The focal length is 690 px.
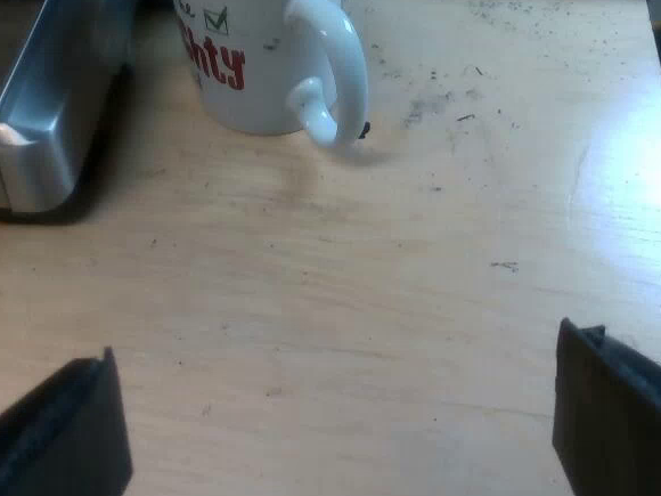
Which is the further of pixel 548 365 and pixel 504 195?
pixel 504 195

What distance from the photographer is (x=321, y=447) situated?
10.88 inches

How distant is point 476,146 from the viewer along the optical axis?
36.4cm

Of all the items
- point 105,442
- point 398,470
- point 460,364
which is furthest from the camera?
point 460,364

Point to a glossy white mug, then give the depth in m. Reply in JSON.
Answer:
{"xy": [255, 57], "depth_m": 0.320}

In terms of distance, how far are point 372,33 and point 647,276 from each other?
0.206 m

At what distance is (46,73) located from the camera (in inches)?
12.54

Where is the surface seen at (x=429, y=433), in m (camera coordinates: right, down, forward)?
(0.039, 0.074, 0.279)

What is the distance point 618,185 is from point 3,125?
28.7 centimetres

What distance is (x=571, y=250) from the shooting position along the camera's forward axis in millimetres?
328

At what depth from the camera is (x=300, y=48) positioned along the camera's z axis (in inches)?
12.65

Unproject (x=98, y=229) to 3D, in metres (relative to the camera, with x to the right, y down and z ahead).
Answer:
(-0.111, -0.009, 0.336)

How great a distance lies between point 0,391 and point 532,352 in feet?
0.734

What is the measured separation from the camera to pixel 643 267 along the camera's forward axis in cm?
32.2

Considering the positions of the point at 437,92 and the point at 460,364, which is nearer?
the point at 460,364

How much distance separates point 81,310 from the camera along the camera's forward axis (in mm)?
311

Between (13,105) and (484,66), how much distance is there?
0.247 metres

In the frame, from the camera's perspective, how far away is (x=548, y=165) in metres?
0.356
